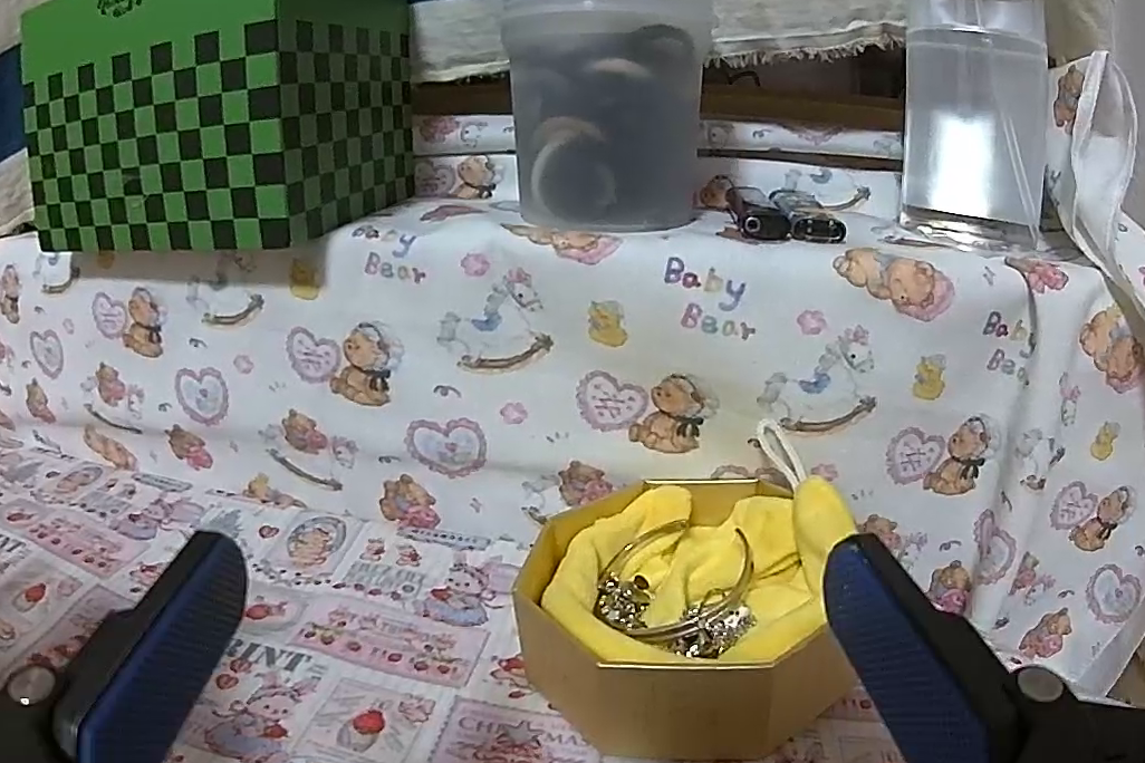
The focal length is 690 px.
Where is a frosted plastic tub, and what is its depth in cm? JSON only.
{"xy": [607, 57], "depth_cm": 25.1}
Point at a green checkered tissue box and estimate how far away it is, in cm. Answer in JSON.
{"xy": [210, 97], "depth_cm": 24.5}
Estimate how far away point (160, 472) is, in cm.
35.2
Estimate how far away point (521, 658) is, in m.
0.228
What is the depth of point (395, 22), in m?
0.329
